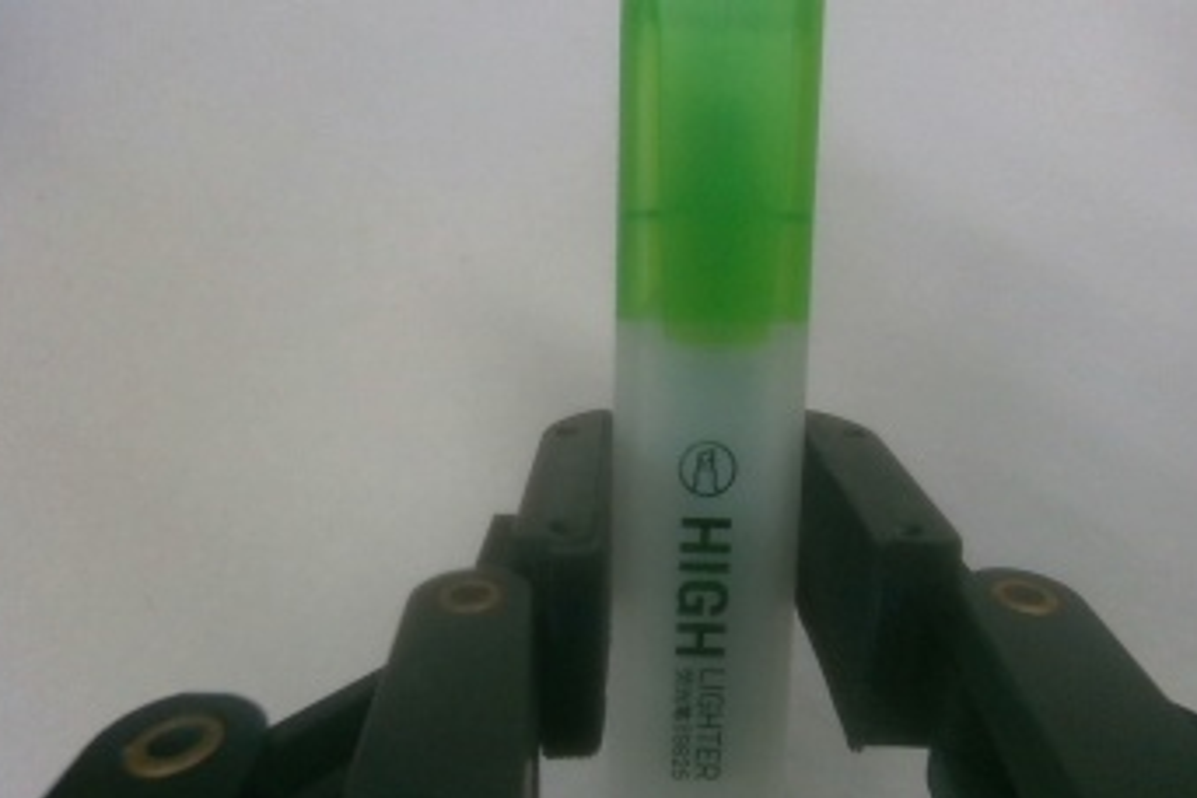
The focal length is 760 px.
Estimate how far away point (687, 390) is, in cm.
8.5
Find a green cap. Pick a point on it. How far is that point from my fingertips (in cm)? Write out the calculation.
Where the fingertips would meet: pixel (691, 478), depth ≈ 11.2 cm
Green cap: pixel (719, 176), depth ≈ 8.1 cm
Ahead = object depth - fingertip depth = 8.1 - 11.2 = -3.1 cm
Right of the fingertips ≈ 0.0 cm
Down from the fingertips ≈ -3.4 cm
Total distance = sqrt(ahead^2 + right^2 + down^2) = sqrt((-3.1)^2 + 0.0^2 + (-3.4)^2) = 4.6 cm
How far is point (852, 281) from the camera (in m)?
0.169
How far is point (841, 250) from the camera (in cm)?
17.2
